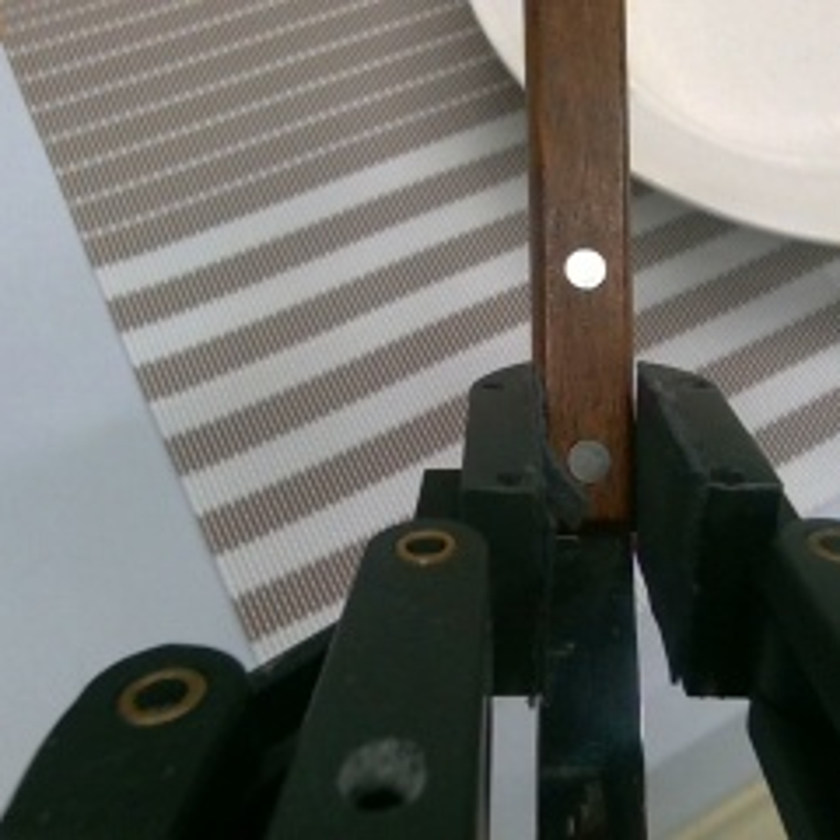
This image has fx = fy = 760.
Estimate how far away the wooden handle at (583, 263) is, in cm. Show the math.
Actual size ≈ 1.2 cm
Edges: (534, 265), (629, 262)
Apparent size = sqrt((629 - 534)^2 + (265 - 262)^2) = 95 px
Depth = focal length * actual size / apparent size = 760 * 1.2 / 95 = 9.6 cm
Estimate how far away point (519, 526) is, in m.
0.074
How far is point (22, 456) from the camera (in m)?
0.190
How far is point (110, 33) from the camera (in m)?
0.244
